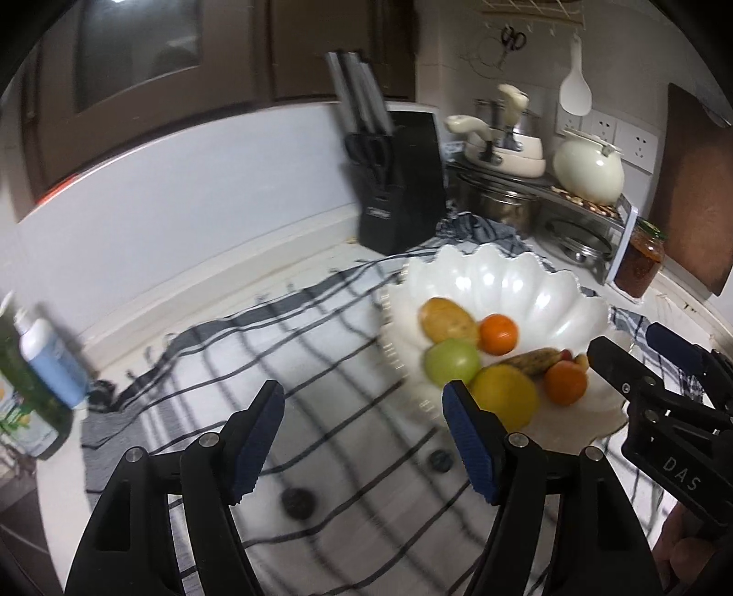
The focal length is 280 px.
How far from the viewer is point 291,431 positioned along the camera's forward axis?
0.235 m

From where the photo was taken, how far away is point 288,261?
43.8 cm

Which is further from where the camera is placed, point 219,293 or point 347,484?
point 219,293

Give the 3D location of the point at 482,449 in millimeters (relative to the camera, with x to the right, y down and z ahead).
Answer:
(34, 40, 70)

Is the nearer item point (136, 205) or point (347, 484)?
point (347, 484)

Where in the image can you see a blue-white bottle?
(50, 362)

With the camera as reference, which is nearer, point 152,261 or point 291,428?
point 291,428

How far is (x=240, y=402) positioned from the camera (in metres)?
0.256

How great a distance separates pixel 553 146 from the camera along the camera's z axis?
1.522ft

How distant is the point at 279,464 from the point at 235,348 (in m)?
0.154

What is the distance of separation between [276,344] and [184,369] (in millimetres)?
121

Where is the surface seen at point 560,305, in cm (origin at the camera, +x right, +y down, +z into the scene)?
(25.8, -0.9, 30.4)

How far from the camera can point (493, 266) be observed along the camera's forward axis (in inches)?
13.54

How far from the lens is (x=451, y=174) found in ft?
1.698

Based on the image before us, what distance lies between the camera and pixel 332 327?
33.3 cm

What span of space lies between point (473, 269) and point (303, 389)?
25.1cm

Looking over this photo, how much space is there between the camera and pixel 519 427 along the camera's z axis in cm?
18.8
